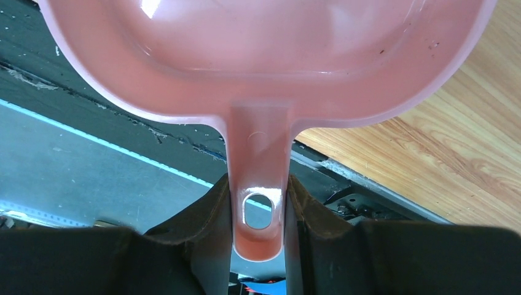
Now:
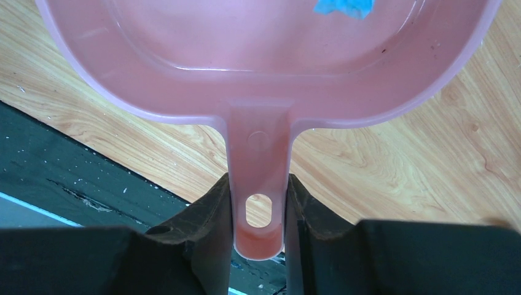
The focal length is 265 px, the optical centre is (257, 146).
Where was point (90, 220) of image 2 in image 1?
[44, 106]
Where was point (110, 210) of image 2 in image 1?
[55, 88]
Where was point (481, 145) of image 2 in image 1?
out of view
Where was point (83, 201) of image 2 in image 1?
[13, 73]
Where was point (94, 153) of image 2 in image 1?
out of view
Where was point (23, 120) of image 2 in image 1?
out of view
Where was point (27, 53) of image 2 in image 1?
out of view
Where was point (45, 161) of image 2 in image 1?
out of view
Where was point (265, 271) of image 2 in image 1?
hidden
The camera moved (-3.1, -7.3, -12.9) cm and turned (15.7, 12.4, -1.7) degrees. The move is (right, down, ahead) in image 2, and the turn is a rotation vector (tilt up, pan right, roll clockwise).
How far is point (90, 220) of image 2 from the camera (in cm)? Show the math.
In image 1: (44, 106)
Lens distortion: small
Corrected for the turn = (44, 106) rotated by (-15.7, -12.4, 1.7) degrees = (-69, 170)
Shift in x = -69 − 90 = -159 px
Pixels from centre = -69 − 257 = -326 px
Depth = (focal length × move right − pixels from centre × move ahead) / shift = (265 × (-3.1) − (-326) × (-12.9)) / (-159) = (-821.5 − 4205.4) / (-159) = -5026.9 / (-159) = 31.6 cm
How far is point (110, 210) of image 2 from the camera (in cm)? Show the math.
In image 1: (55, 88)
Lens distortion: small
Corrected for the turn = (55, 88) rotated by (-15.7, -12.4, 1.7) degrees = (-46, 149)
Shift in x = -46 − 110 = -156 px
Pixels from centre = -46 − 257 = -303 px
Depth = (focal length × move right − pixels from centre × move ahead) / shift = (265 × (-3.1) − (-303) × (-12.9)) / (-156) = (-821.5 − 3908.7) / (-156) = -4730.2 / (-156) = 30.3 cm
